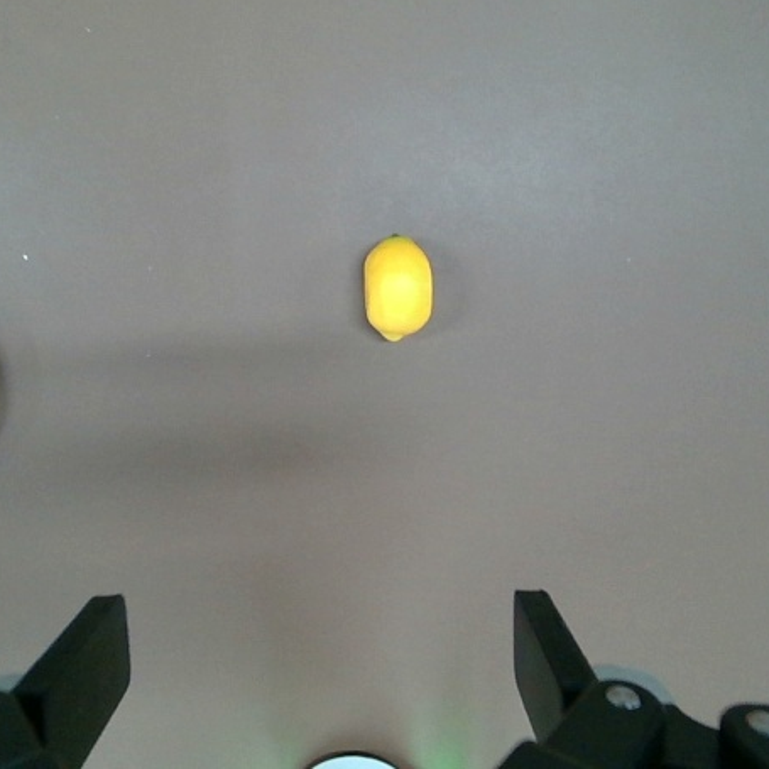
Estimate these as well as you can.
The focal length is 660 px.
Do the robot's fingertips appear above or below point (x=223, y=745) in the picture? above
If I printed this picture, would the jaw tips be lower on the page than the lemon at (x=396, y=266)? yes
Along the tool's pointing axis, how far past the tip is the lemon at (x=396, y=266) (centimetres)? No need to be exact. about 40 cm
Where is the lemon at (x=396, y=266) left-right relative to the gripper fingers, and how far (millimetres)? right 41 mm
